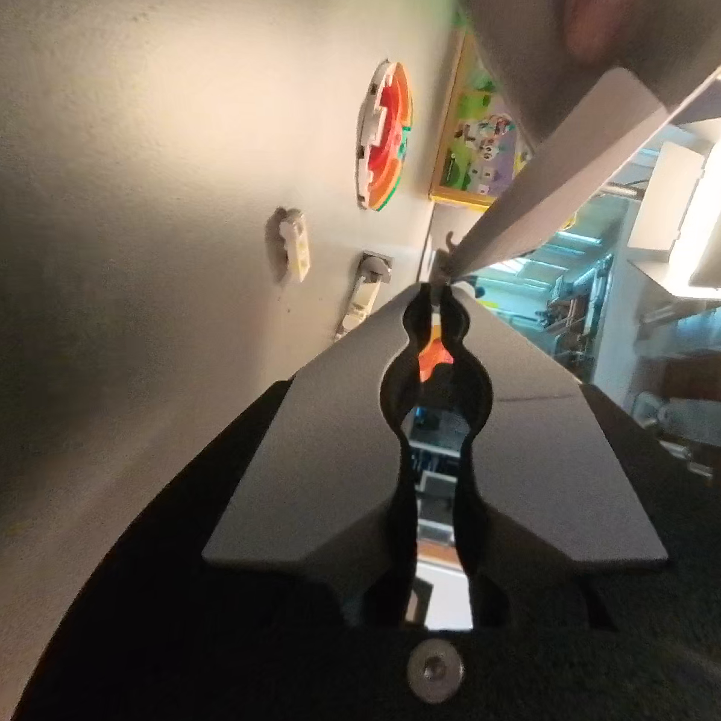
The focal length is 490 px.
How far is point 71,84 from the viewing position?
68 millimetres

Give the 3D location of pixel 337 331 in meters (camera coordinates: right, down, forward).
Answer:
(-0.008, -0.015, 0.239)

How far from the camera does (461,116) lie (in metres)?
0.441

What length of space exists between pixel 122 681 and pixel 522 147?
47.7 cm

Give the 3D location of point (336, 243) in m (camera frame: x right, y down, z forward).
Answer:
(-0.008, -0.049, 0.202)

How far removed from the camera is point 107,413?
9.4 cm

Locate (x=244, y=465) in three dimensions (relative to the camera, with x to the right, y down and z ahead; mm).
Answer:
(-18, 16, 84)

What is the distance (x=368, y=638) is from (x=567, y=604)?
24 mm

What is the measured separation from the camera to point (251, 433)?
0.090m

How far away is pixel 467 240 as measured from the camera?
0.122 metres

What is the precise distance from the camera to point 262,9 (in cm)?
10.4

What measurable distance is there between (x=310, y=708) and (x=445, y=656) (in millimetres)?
14

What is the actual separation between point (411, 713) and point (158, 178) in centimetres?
8.6

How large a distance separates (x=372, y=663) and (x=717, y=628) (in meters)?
0.040

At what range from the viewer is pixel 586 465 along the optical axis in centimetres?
7.4

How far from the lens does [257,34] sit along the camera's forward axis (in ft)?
0.345

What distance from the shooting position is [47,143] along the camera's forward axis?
0.221ft
